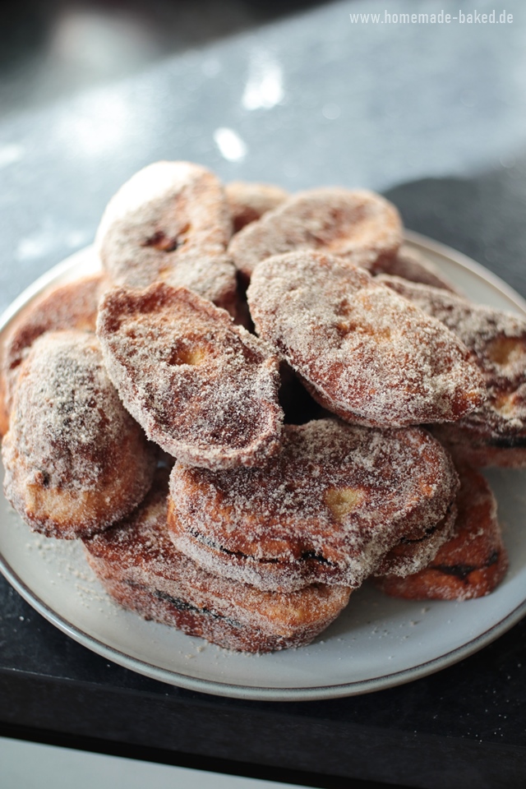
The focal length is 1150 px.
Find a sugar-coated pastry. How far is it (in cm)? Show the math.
Position in the image: (314, 505)
Edges: (173, 535), (454, 473)
Apparent span = sqrt((454 - 173)^2 + (535 - 473)^2) = 288 px
Real span: about 10.5 cm
Depth = focal length * real span / apparent span = 1150 * 10.5 / 288 = 41.9 cm
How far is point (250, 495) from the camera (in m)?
0.419
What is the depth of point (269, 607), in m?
0.427
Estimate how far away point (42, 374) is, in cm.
45.2
